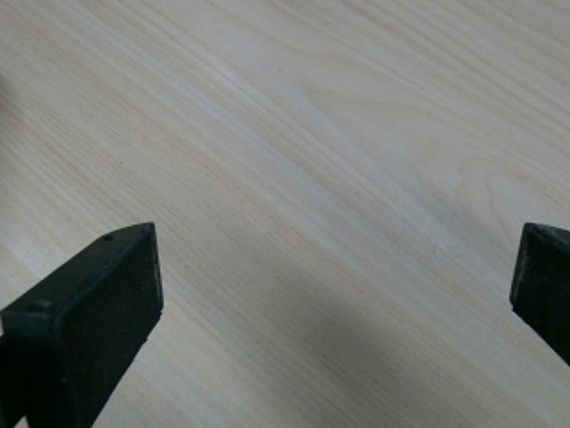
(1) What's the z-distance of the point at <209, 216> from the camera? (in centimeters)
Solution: 16.0 centimeters
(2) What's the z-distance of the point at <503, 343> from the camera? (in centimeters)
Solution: 14.4 centimeters
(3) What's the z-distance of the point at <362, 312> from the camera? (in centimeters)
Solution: 14.8 centimeters
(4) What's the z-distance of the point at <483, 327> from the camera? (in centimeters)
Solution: 14.6 centimeters
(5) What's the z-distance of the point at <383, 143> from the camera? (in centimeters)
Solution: 16.7 centimeters
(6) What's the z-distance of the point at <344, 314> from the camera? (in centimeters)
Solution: 14.8 centimeters
